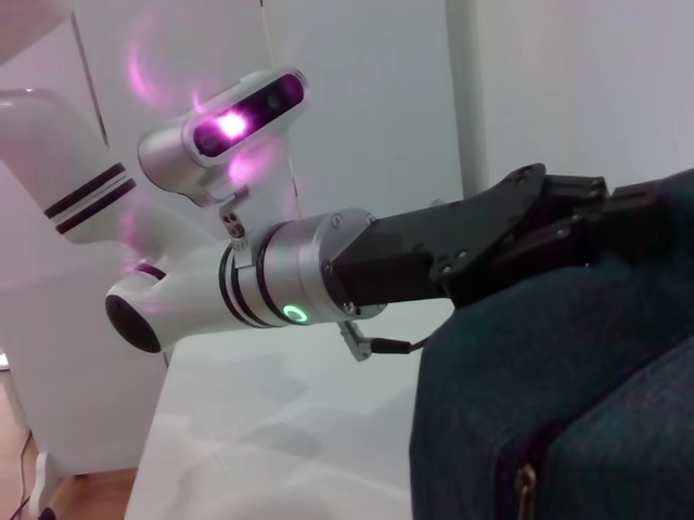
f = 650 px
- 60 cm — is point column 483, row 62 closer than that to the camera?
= no
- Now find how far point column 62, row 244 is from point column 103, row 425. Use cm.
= 44.6
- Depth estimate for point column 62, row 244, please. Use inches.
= 54.9
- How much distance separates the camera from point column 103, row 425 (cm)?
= 154.6
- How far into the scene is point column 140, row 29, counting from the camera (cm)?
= 120.6
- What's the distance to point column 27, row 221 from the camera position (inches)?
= 54.1
